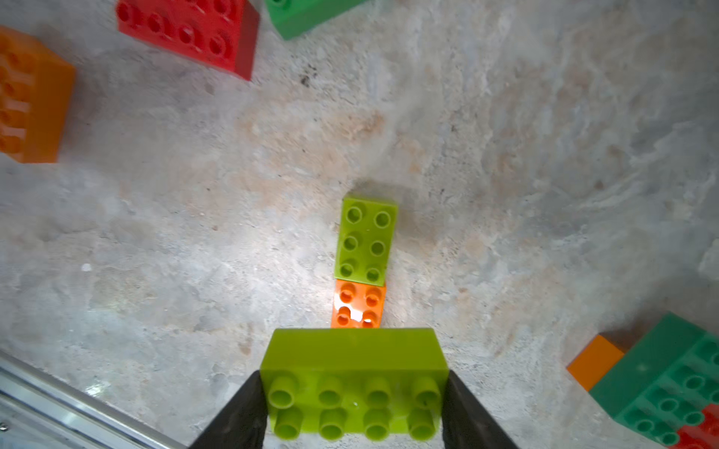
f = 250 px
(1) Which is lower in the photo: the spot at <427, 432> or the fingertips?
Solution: The spot at <427, 432>.
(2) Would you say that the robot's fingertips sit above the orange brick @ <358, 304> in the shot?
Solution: No.
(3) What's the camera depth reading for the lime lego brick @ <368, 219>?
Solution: Roughly 14.6 cm.
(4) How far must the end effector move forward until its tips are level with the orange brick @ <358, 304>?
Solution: Roughly 6.5 cm.
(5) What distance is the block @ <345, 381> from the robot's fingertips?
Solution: Roughly 1.1 cm.
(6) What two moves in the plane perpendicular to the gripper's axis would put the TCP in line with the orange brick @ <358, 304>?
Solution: 0.4 cm right, then 2.2 cm down.
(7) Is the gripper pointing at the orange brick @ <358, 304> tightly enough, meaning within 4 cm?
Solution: Yes.
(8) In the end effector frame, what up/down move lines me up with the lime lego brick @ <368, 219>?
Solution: 3.1 cm up.
